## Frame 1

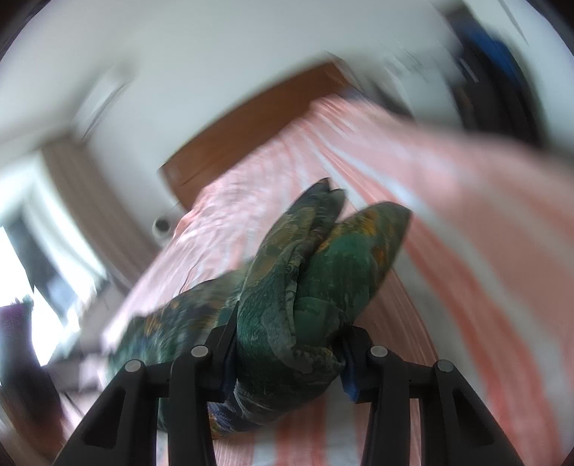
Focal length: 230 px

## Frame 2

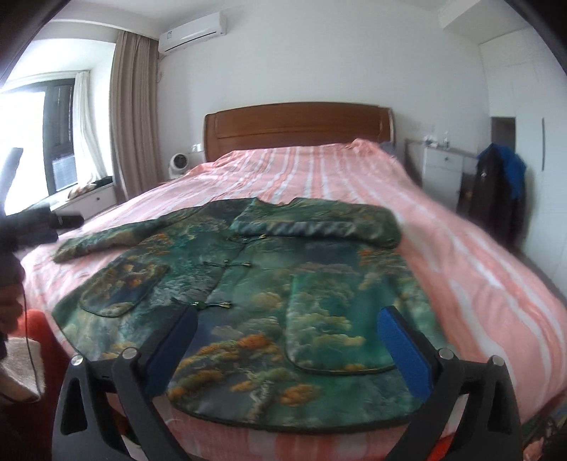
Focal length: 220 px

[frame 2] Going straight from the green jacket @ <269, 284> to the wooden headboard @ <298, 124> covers 196 centimeters.
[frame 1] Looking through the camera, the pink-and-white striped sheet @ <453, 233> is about 24 centimeters away.
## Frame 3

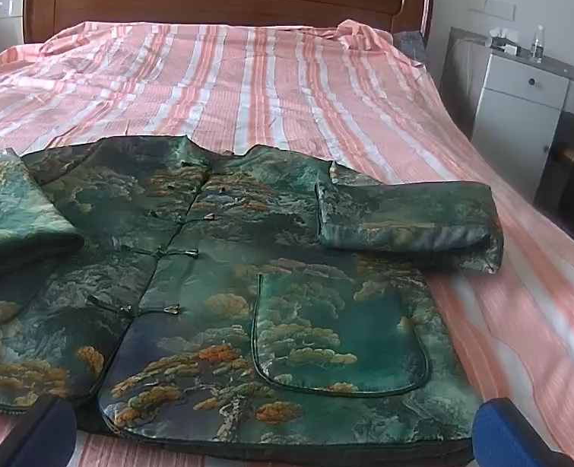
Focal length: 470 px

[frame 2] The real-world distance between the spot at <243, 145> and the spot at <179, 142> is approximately 92 centimeters.
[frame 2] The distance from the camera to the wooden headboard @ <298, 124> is 183 centimeters.
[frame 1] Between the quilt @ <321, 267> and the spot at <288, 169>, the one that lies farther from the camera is the spot at <288, 169>.
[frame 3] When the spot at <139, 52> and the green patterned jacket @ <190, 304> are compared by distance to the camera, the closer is the green patterned jacket @ <190, 304>.
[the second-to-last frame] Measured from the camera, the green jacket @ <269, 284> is 27 centimeters away.
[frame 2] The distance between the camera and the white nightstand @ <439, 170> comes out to 146 centimeters.
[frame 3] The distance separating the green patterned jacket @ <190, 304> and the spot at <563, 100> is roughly 203 centimeters.
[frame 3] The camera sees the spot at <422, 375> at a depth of 37 centimeters.
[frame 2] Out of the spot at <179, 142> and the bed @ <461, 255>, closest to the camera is the bed @ <461, 255>.
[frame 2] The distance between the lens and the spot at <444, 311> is 23 centimeters.
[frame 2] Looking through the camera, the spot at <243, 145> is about 198 centimeters away.
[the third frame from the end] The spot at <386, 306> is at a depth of 21 centimeters.
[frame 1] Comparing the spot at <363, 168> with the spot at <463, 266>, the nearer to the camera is the spot at <463, 266>.
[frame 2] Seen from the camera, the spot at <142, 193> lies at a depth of 211 centimeters.
